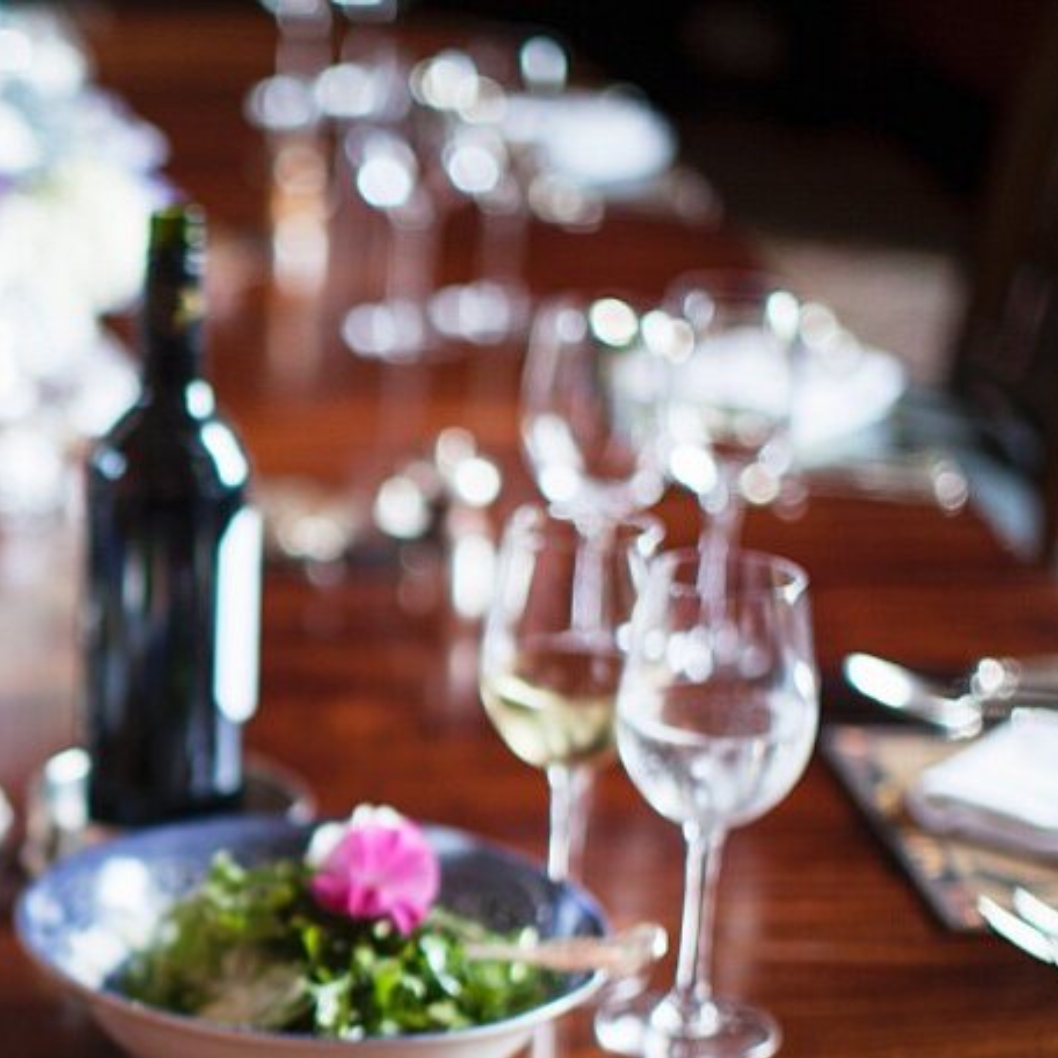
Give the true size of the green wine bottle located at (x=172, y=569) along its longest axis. 0.27 meters.
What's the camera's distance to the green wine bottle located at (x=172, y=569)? 1.92 meters.
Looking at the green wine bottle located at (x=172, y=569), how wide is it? 0.08 meters.
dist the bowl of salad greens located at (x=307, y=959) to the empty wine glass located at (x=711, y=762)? 0.19 meters.
